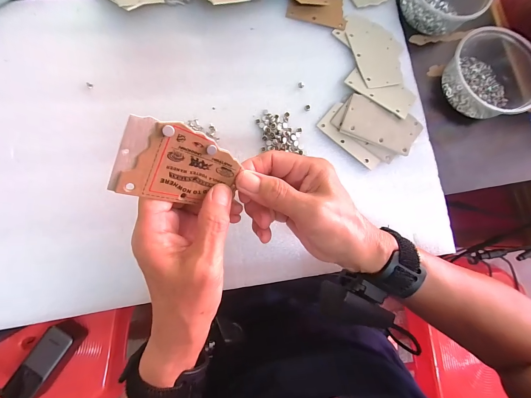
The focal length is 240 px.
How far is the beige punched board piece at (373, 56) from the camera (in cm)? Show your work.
Endpoints: (356, 15), (383, 87)
True size ≈ 9.8 cm
Apparent size = √((383 − 356)² + (87 − 15)²) = 77 px
Depth = focal length × true size / apparent size = 240 × 9.8 / 77 = 30.5 cm
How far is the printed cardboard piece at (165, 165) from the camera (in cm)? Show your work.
Endpoints: (118, 149), (240, 169)
True size ≈ 8.5 cm
Apparent size = √((240 − 118)² + (169 − 149)²) = 124 px
Depth = focal length × true size / apparent size = 240 × 8.5 / 124 = 16.5 cm
